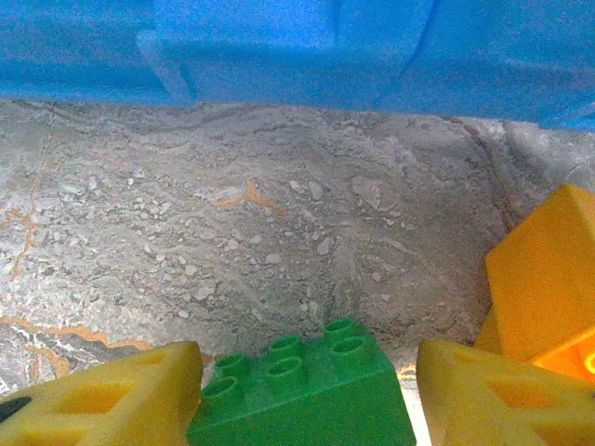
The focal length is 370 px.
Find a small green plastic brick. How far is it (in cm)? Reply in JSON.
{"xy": [293, 409], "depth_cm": 7.8}
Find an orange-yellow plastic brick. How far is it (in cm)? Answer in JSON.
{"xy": [544, 269], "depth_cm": 8.7}
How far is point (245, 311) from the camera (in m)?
0.109
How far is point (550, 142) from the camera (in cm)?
11.2
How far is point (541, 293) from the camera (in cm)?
8.6
